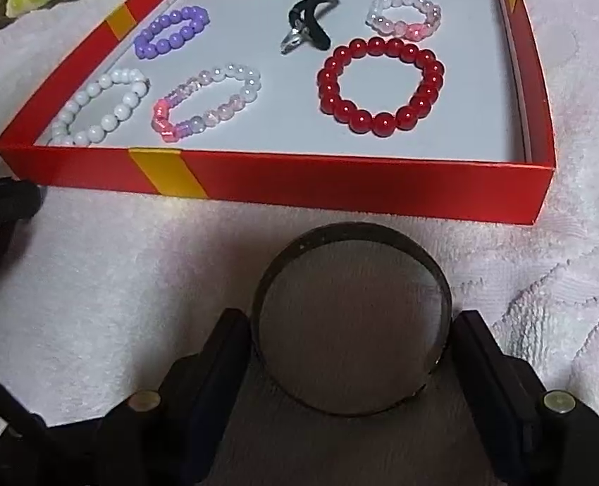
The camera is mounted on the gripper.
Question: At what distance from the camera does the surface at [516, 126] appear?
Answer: 15.8 centimetres from the camera.

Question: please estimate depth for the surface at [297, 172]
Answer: About 14.1 centimetres.

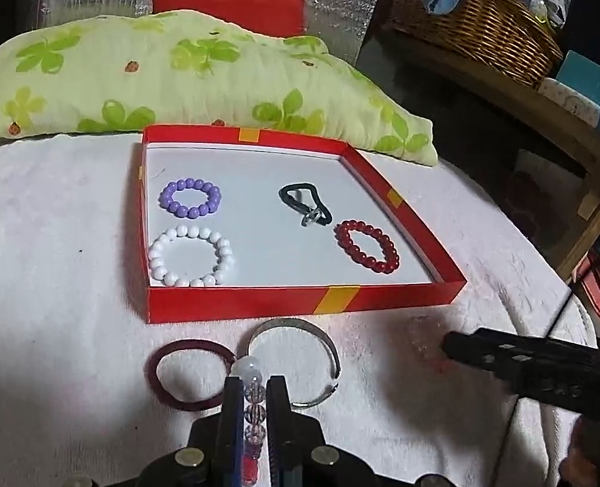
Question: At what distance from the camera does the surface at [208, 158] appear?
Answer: 37.8 centimetres from the camera.

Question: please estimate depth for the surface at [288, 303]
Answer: About 22.9 centimetres.

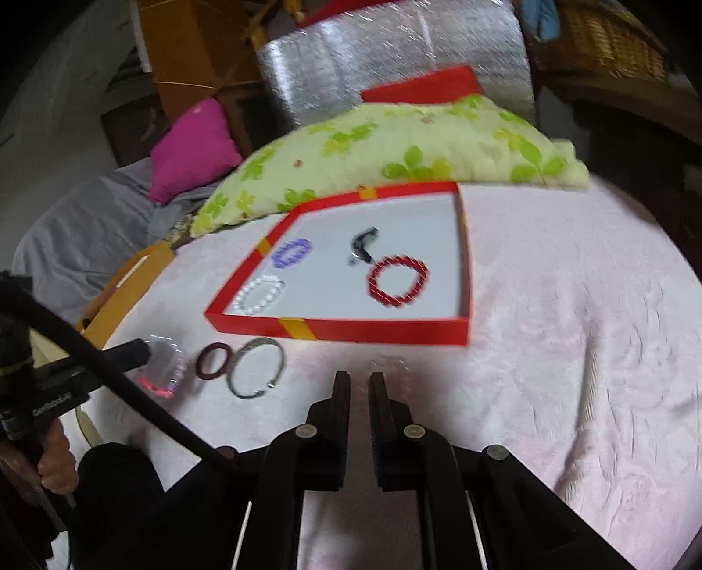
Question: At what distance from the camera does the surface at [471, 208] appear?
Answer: 33.0 centimetres from the camera.

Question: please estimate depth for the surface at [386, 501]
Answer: About 12.6 centimetres.

